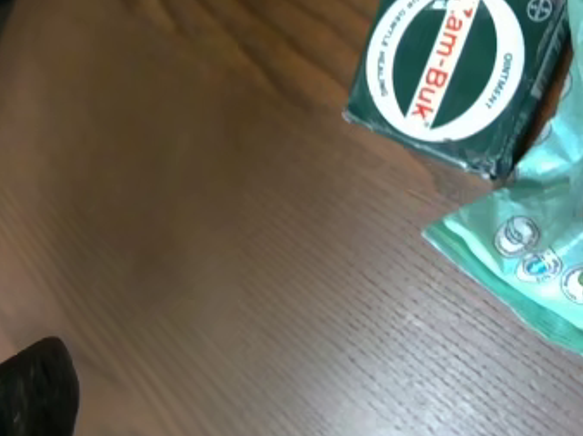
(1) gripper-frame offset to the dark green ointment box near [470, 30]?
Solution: 4.2 cm to the right, 3.5 cm up, 11.9 cm forward
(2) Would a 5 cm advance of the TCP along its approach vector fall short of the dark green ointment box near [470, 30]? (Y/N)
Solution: Y
